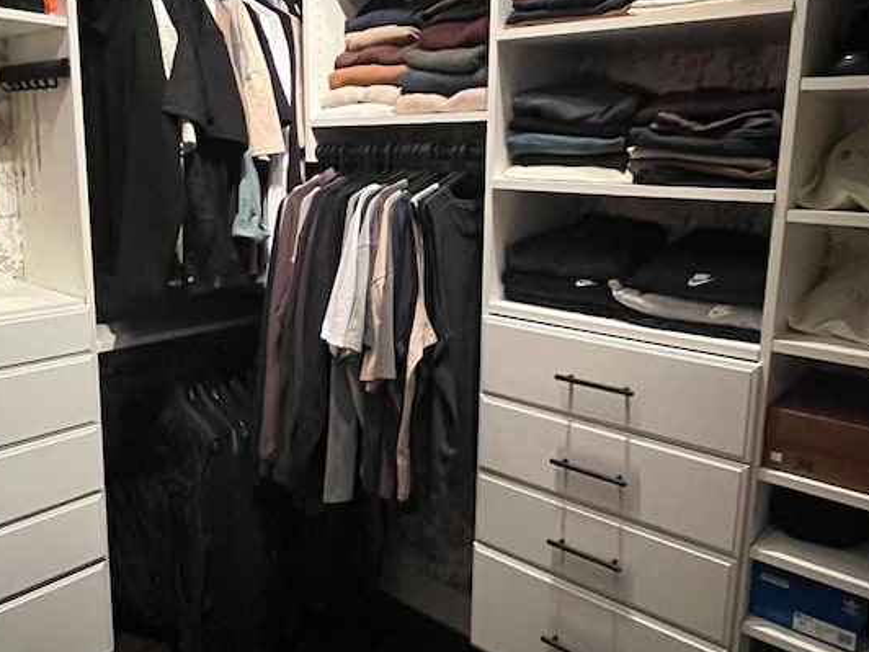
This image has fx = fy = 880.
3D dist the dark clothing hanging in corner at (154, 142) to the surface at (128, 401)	3 feet
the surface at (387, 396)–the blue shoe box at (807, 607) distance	3 feet
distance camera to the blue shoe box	5 feet
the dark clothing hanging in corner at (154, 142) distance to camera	6 feet
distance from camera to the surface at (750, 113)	5 feet
